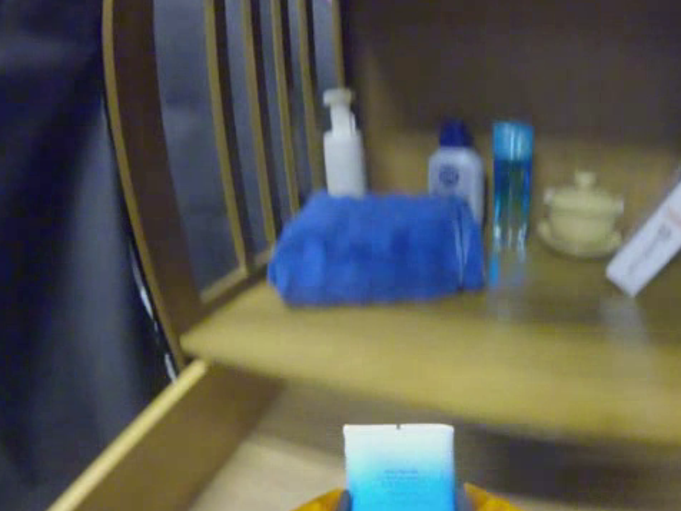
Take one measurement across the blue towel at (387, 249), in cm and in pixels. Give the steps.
Physical size ~ 15.6 cm
Endpoints: (275, 249), (481, 249)
Size in the image = 481 - 275 = 206 px
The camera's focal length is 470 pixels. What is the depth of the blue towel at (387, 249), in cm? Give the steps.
Depth = focal length * physical size / size in the image = 470 * 15.6 / 206 = 35.6 cm
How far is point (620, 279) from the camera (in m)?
0.368
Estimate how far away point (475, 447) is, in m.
0.380
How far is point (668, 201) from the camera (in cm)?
31.1
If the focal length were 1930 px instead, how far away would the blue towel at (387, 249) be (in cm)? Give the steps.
Depth = focal length * physical size / size in the image = 1930 * 15.6 / 206 = 146.2 cm
